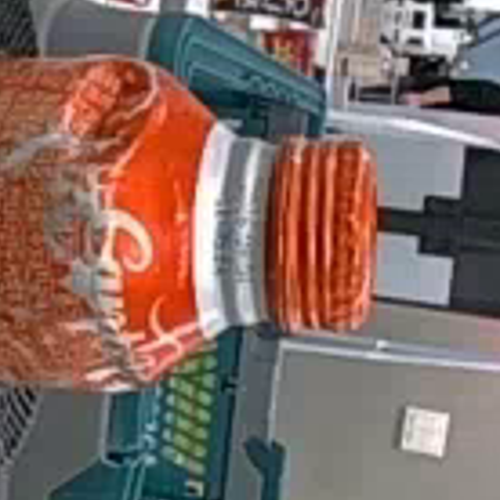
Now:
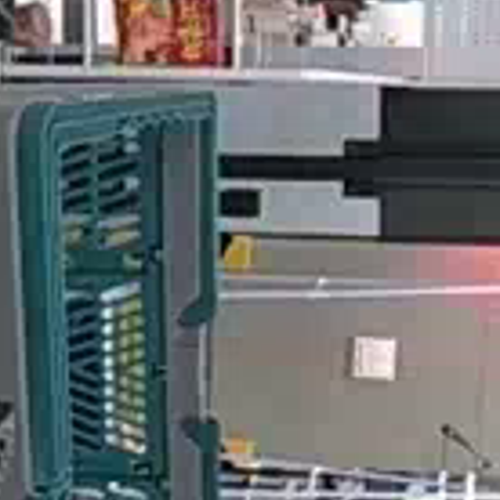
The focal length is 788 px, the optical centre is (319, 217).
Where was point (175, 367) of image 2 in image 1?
[247, 383]
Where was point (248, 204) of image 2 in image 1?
hidden
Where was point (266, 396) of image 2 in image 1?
[307, 458]
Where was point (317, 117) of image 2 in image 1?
[397, 169]
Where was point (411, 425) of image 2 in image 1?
out of view
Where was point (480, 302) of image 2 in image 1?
out of view
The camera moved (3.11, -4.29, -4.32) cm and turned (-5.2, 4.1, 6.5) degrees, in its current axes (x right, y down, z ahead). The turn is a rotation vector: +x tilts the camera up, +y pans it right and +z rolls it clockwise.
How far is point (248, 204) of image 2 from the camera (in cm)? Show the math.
Same point in image 1: hidden, so can't triangulate
Depth ≈ 184.7 cm
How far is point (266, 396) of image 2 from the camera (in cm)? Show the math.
Same point in image 1: (307, 458)
Lens distortion: small
With the camera's turn undone = (307, 458) rotated by (5.2, -4.1, -6.5) degrees = (274, 385)
Disparity in y = 385 − 396 = -11 px
Pixels from centre = 385 − 217 = 168 px
Depth = (focal length × move down − pixels from centre × move ahead) ÷ disparity = (788 × (-4.29) − 168 × (-4.32)) ÷ (-11) = (-3380.52 − (-725.76)) ÷ (-11) = -2654.76 ÷ (-11) = 241.3 cm
